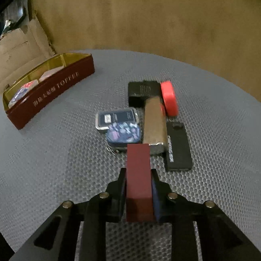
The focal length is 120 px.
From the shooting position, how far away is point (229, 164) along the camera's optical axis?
13.1cm

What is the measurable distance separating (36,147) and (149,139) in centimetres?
17.5

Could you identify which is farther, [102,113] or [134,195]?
[102,113]

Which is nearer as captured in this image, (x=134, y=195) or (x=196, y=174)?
(x=134, y=195)

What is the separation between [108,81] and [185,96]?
160 millimetres

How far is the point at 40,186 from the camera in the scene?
11.8 cm

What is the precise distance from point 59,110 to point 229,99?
37.2 cm

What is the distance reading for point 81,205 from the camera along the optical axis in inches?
2.82

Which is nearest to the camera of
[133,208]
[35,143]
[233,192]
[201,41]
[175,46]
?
[133,208]

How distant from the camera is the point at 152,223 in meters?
0.099

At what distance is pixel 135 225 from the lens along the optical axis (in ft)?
0.321

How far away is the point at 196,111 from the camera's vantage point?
7.56 inches

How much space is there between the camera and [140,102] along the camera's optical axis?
0.605 ft

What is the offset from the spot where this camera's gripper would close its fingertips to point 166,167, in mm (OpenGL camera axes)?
(32, 3, -6)

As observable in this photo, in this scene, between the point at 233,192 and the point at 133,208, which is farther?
the point at 233,192

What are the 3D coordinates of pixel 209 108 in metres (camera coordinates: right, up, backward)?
(0.152, 0.045, -0.199)

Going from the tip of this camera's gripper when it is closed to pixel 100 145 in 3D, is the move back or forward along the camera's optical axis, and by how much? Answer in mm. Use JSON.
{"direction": "forward", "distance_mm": 29}

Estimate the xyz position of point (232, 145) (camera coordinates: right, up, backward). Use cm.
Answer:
(16.7, -2.1, -15.0)

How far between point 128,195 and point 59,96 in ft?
0.779

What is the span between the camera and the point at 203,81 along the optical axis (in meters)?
0.257

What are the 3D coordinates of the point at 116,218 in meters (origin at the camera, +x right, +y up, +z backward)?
(-0.010, -0.054, -0.062)

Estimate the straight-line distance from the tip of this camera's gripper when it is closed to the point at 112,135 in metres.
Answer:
0.052

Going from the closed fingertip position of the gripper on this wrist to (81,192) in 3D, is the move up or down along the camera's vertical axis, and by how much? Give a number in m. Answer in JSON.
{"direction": "down", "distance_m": 0.024}

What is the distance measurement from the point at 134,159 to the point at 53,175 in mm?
110

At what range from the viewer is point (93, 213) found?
0.060 metres

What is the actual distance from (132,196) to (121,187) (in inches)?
0.52

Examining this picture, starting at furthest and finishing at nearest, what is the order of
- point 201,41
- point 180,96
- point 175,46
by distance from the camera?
1. point 175,46
2. point 201,41
3. point 180,96
